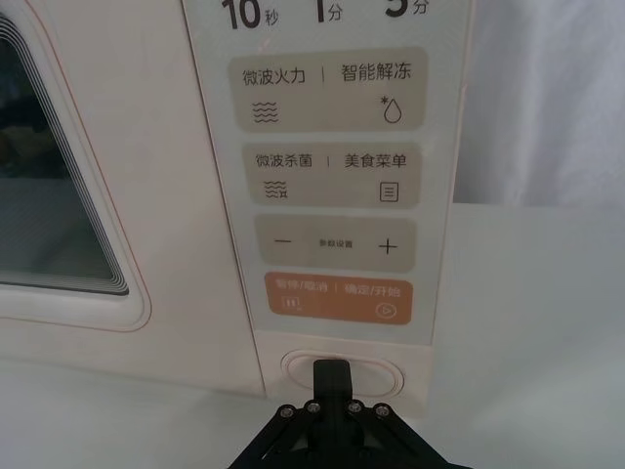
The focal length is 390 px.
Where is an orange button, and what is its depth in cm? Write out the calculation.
Pixel: (348, 298)
Edge pixels: (267, 293), (411, 303)
Size in pixels = √((411 − 267)² + (303 − 293)²) = 144 px
True size ≈ 5.8 cm
Distance = focal length × true size / size in pixels = 390 × 5.8 / 144 = 15.7 cm
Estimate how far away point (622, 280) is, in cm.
28.0
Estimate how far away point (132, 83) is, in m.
0.126
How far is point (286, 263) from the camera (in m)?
0.150
